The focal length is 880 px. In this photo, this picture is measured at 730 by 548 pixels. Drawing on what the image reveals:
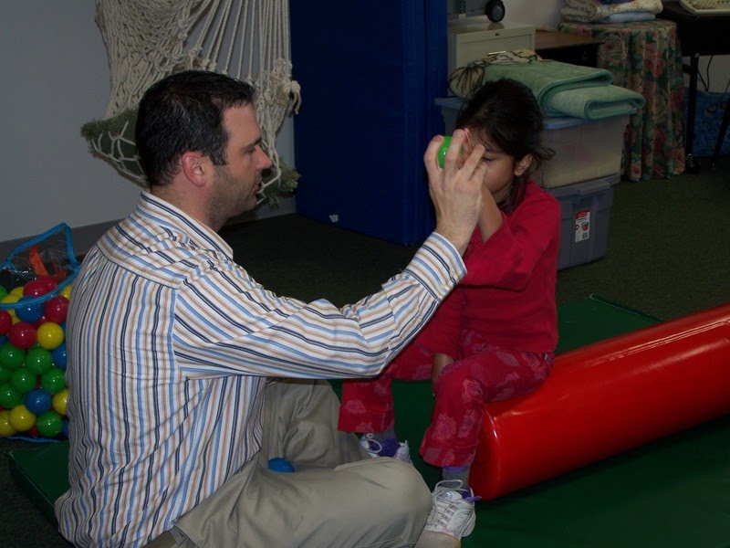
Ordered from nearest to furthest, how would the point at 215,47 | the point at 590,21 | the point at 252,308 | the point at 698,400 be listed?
1. the point at 252,308
2. the point at 698,400
3. the point at 215,47
4. the point at 590,21

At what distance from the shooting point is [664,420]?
2.00 metres

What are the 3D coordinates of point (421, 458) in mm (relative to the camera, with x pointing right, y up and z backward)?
(131, -428, -2049)

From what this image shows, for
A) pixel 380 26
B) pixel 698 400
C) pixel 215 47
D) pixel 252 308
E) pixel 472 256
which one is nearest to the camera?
pixel 252 308

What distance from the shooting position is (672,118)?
15.0ft

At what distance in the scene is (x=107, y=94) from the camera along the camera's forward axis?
3428 mm

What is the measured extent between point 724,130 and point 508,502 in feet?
11.1

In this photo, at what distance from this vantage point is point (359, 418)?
192 centimetres

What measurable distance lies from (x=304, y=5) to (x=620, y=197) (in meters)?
1.78

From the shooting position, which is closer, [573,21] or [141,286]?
[141,286]

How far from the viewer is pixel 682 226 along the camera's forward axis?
3812 millimetres

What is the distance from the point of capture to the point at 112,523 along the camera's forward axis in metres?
1.38

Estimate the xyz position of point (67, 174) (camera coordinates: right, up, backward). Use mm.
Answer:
(-1162, 386, -3436)

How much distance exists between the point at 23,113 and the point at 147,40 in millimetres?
812

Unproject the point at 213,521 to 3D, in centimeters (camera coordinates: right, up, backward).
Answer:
(-24, -39, -139)

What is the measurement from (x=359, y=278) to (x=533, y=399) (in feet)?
4.83

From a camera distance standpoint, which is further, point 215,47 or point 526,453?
point 215,47

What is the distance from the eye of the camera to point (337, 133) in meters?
3.71

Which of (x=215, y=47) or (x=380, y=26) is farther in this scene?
(x=380, y=26)

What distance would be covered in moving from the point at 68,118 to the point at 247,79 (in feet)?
3.21

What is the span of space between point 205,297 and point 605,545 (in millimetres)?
981

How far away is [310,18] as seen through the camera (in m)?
3.63

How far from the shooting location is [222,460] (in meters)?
1.42
